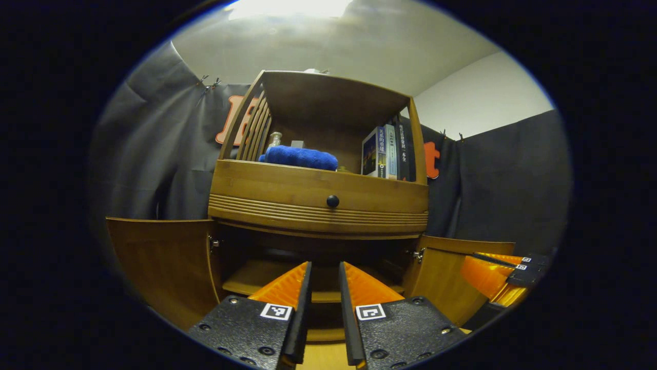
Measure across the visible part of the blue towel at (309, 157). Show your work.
Actual size: about 17.3 cm
Endpoints: (265, 152), (337, 161)
Size in the image = sqrt((337 - 265)^2 + (161 - 152)^2) = 73 px
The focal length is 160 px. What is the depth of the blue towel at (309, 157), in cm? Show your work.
Distance = focal length * actual size / size in the image = 160 * 17.3 / 73 = 37.9 cm
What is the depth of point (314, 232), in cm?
32.6
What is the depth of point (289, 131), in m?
0.74
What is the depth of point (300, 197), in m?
0.33
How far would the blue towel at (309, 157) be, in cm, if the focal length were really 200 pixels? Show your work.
Distance = focal length * actual size / size in the image = 200 * 17.3 / 73 = 47.4 cm
